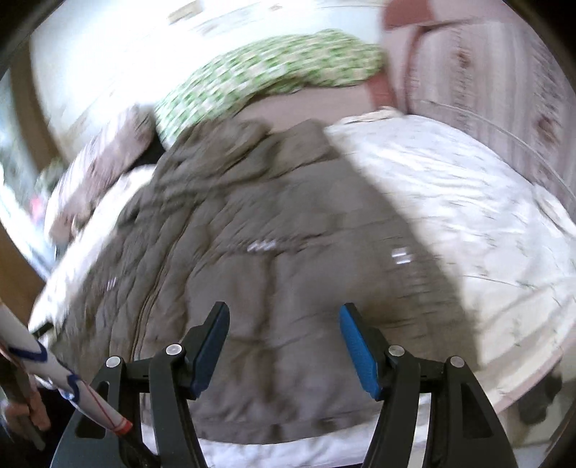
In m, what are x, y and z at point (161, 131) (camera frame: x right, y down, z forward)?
(-0.425, -0.402, 0.601)

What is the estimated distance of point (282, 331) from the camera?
0.486 feet

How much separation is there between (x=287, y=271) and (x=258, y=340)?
63 millimetres

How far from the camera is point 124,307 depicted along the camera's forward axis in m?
0.20

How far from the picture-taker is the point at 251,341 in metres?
0.15

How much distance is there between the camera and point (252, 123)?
0.40 metres

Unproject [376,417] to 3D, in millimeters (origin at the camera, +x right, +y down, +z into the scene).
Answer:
(60, 110, 103)

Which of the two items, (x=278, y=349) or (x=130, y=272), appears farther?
(x=130, y=272)

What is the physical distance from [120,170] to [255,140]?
2.291 feet

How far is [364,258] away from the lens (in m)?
0.17

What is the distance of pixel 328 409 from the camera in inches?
3.97

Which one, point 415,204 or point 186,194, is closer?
point 415,204

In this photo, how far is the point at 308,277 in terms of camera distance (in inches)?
6.84

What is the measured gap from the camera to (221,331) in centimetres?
9.6

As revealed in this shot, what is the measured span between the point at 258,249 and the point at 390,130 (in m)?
0.47

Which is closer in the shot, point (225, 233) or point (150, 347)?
point (150, 347)

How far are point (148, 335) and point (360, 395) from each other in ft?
0.59

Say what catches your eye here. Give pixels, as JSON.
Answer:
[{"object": "striped quilt", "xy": [486, 90]}]
